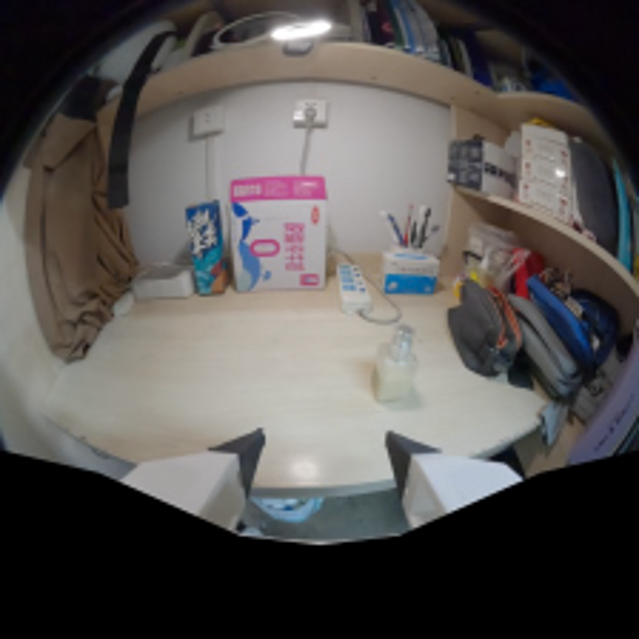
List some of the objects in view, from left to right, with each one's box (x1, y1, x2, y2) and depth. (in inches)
white box: [131, 265, 194, 300], 22.0 in
white box: [231, 177, 328, 291], 20.7 in
white power strip: [337, 262, 374, 314], 21.2 in
clear pump bottle: [374, 325, 419, 402], 11.9 in
blue and white box: [382, 248, 439, 294], 23.0 in

